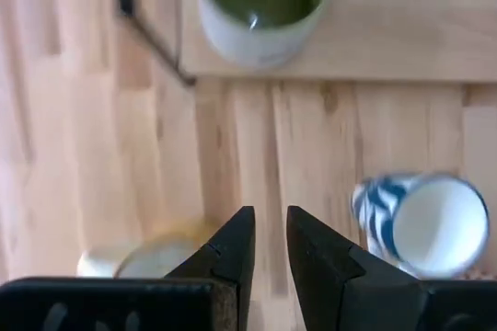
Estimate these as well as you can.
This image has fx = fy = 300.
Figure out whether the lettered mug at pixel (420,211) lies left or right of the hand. right
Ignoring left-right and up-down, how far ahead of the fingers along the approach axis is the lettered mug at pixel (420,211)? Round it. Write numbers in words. twelve centimetres
